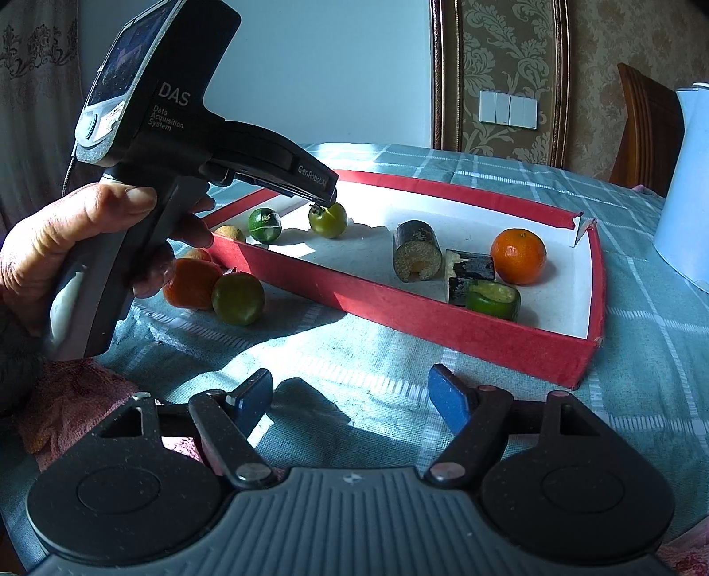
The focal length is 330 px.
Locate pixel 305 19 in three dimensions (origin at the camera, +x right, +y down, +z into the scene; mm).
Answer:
(-130, -773, 681)

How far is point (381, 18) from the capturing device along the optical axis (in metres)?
0.660

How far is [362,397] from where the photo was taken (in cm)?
15.9

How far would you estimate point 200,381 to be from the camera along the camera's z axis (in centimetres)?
16.8

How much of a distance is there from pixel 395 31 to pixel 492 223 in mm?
744

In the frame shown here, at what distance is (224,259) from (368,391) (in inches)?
6.52

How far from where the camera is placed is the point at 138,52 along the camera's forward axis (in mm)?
85

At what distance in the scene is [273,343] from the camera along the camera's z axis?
0.633 feet

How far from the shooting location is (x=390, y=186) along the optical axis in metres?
0.348

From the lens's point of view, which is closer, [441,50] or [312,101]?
[441,50]

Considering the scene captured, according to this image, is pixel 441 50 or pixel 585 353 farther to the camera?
pixel 441 50

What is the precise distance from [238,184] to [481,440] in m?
0.510

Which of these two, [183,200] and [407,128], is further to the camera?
[407,128]

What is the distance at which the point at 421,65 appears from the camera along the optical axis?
28.61 inches

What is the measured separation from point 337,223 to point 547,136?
829 millimetres

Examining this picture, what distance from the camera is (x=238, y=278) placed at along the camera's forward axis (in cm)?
20.0

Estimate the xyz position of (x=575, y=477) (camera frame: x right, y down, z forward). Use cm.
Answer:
(4.3, 3.5, 4.6)

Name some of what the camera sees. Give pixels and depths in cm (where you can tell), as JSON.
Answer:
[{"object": "pink towel", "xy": [66, 398]}, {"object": "yellow-green tomato", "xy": [329, 219], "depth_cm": 28.3}, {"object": "green lime", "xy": [264, 224], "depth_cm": 26.9}, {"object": "round green fruit", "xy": [238, 297], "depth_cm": 19.5}, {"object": "red tray", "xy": [443, 319], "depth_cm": 16.7}]
